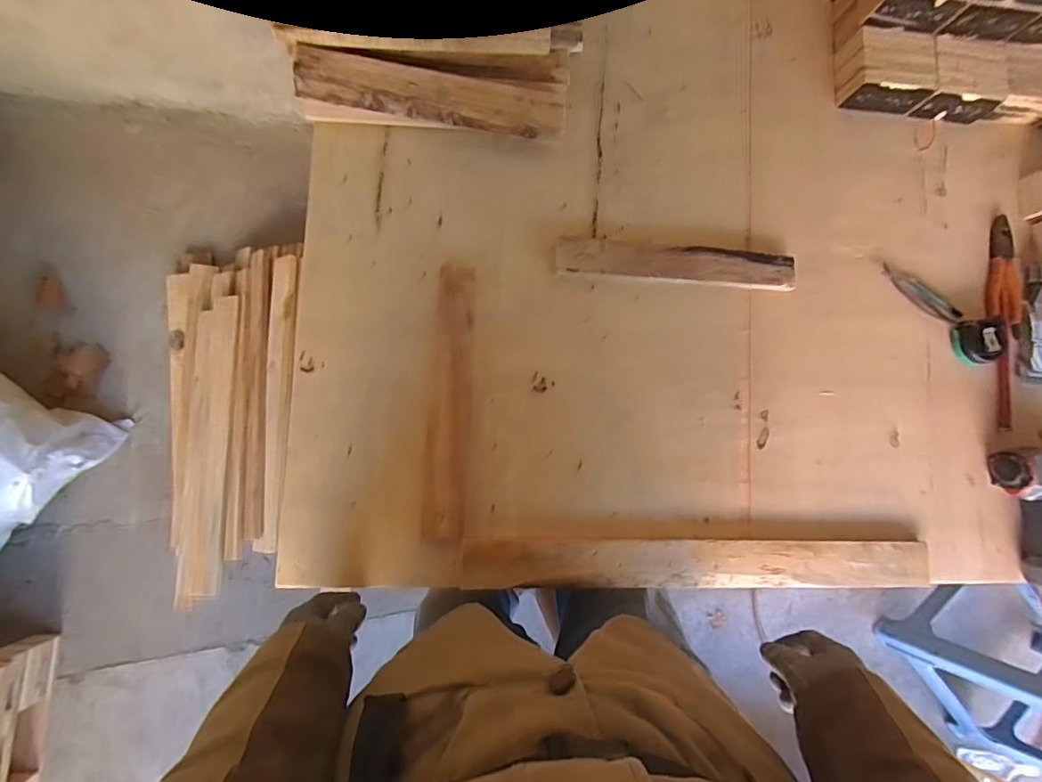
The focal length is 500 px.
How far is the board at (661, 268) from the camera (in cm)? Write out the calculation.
Endpoints: (554, 253), (796, 272)
Physical span ≈ 34.1 cm
Span in pixels = √((796 − 554)² + (272 − 253)²) = 243 px
Depth = focal length × physical span / span in pixels = 500 × 34.1 / 243 = 70.2 cm
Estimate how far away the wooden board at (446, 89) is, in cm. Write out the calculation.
Endpoints: (295, 87), (566, 96)
Physical span ≈ 35.9 cm
Span in pixels = √((566 − 295)² + (96 − 87)²) = 271 px
Depth = focal length × physical span / span in pixels = 500 × 35.9 / 271 = 66.2 cm
